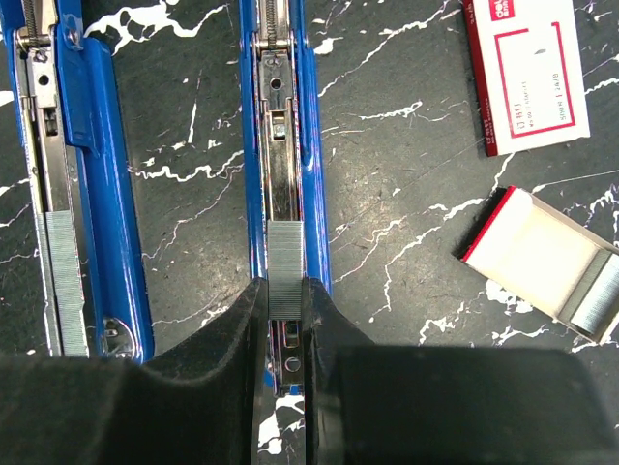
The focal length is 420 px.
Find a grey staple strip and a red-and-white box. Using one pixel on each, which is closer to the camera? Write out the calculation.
Grey staple strip: at (284, 232), depth ≈ 14.7 cm
Red-and-white box: at (521, 29), depth ≈ 16.8 cm
Depths: 14.7 < 16.8
Closer to the camera: grey staple strip
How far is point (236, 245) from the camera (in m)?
0.190
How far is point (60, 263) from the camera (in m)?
0.163
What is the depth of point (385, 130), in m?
0.184
